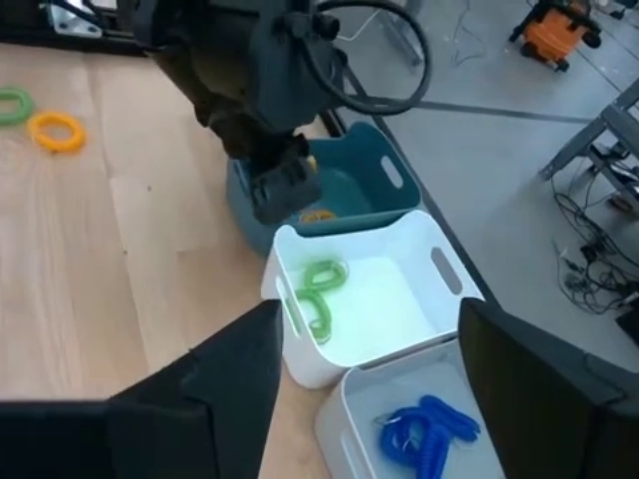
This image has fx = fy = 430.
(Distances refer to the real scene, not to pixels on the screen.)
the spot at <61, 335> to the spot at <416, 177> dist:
192.5 cm
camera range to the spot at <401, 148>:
219.9 cm
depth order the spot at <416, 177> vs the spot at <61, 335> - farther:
The spot at <416, 177>
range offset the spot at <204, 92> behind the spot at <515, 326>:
21.1 cm
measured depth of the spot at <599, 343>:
187.8 cm
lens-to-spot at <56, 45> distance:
51.4 cm
